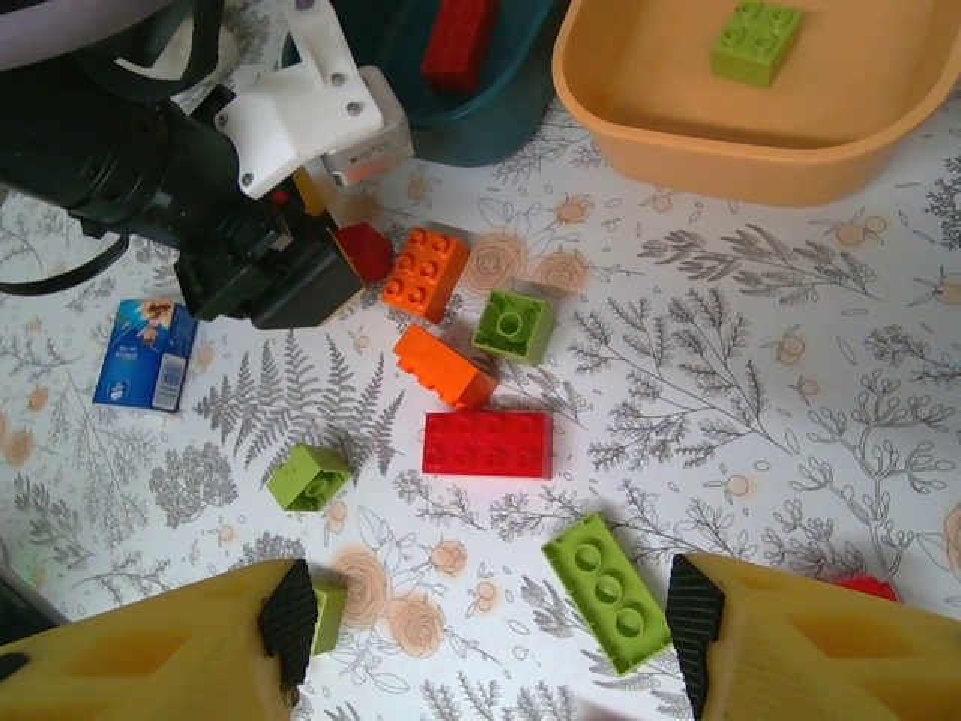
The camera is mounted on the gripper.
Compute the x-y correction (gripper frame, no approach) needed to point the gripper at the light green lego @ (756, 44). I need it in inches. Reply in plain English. The in-plane displacement from the gripper axis to the light green lego @ (756, 44) amounts to 5.3 inches to the right and 3.6 inches up.
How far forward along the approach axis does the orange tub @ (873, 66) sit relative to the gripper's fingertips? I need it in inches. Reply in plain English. Moving straight along its axis, the tool tip reaches the level of the orange tub @ (873, 66) after 9.8 inches.
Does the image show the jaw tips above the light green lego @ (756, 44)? No.
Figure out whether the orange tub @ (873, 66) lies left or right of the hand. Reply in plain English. With the gripper as reference, the orange tub @ (873, 66) sits to the right.
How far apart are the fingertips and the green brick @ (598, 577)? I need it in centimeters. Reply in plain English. Measured from the fingertips, the green brick @ (598, 577) is 18.8 centimeters away.
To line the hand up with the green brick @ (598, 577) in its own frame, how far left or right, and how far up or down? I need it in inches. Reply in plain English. The in-plane displacement from the gripper axis to the green brick @ (598, 577) amounts to 2.0 inches to the right and 5.1 inches down.
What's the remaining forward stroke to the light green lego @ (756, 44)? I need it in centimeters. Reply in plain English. Along the tool axis, the light green lego @ (756, 44) sits beyond the tool tip by 25.5 centimeters.
